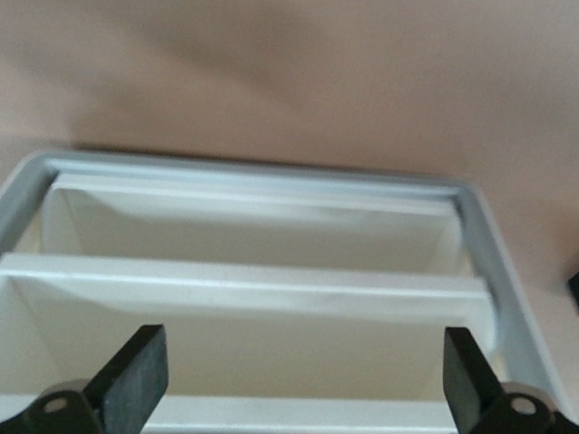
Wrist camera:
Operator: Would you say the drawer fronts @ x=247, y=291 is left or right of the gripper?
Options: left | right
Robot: left
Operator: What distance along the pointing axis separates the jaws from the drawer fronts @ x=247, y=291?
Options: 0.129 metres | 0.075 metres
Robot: 0.075 metres
